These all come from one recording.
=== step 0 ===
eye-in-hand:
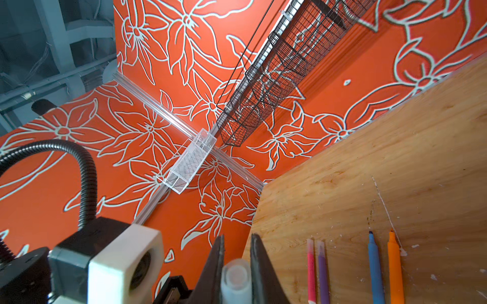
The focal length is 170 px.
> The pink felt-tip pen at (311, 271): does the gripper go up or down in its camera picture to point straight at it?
down
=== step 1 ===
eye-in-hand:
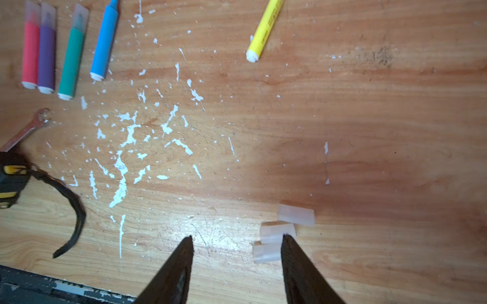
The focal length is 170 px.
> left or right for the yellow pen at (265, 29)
right
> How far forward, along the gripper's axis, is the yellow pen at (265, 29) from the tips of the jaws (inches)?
6.6
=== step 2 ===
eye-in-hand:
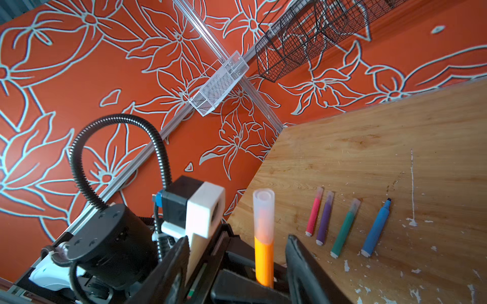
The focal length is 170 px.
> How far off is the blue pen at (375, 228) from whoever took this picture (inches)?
13.0
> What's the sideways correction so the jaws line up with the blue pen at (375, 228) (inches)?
right: 10.7
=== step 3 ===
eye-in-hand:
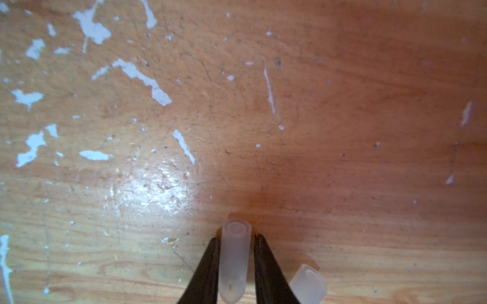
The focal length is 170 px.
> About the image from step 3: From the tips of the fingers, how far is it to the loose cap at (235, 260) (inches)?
0.3
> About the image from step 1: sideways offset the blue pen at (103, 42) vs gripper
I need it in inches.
left: 7.3
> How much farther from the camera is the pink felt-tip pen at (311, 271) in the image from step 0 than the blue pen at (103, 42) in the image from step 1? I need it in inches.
6.2
